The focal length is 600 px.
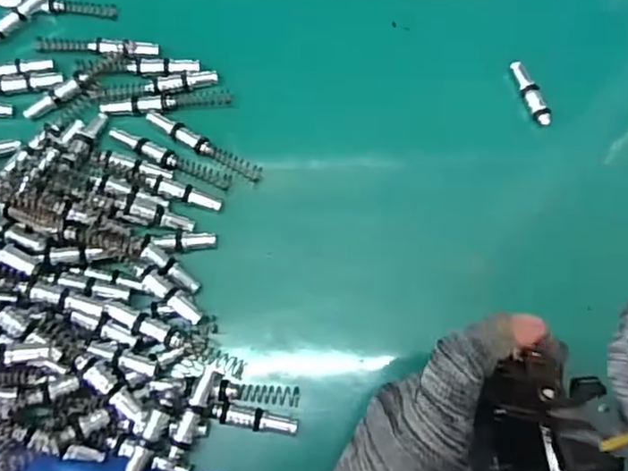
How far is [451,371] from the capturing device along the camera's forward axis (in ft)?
0.858

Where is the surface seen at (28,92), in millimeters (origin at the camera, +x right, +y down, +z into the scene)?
(-198, -101, 407)

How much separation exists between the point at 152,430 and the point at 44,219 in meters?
0.137

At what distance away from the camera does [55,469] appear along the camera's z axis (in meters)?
0.335

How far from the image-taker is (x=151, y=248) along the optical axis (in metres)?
0.367

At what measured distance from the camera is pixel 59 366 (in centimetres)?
34.5

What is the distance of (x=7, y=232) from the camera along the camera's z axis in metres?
0.349

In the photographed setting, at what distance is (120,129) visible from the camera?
0.400 m

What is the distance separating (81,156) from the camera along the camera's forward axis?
38.7 centimetres

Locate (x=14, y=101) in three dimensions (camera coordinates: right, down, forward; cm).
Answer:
(-20.6, -9.4, 40.4)

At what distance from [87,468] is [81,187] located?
160 mm

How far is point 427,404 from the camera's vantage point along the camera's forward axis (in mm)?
267

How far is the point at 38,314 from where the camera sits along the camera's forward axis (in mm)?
343

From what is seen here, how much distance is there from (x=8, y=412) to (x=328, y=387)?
17.7cm

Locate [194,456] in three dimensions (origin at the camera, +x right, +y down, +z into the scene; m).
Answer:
(-0.070, 0.127, 0.365)
